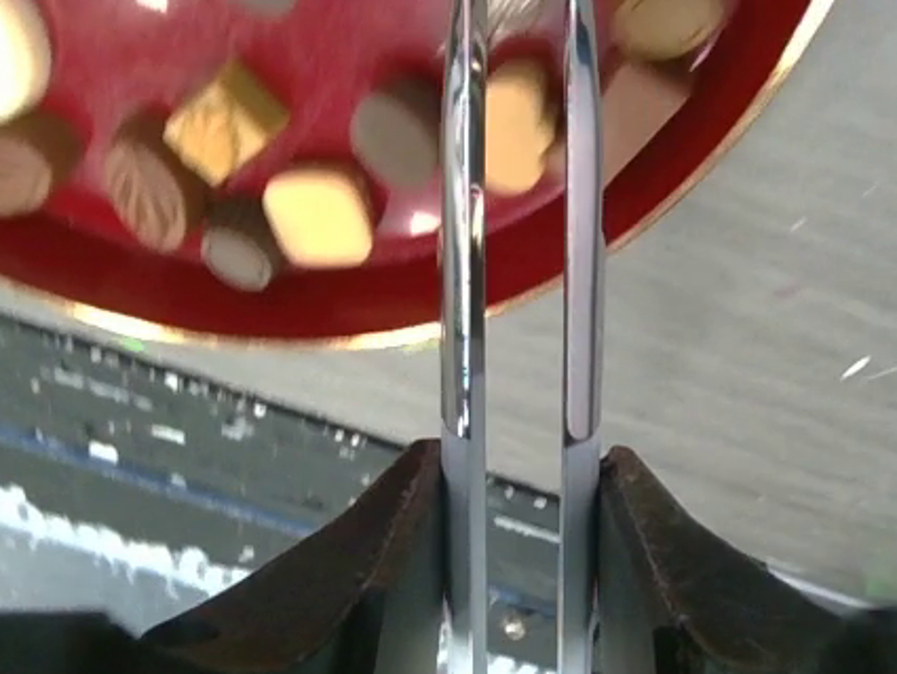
Which side of the jaws is the chocolate at (15, 159) on in the picture, left or right? Answer: left
Would the gripper's fingertips be past the chocolate at (15, 159) after a 0.2 m push forward? Yes or no? Answer: yes
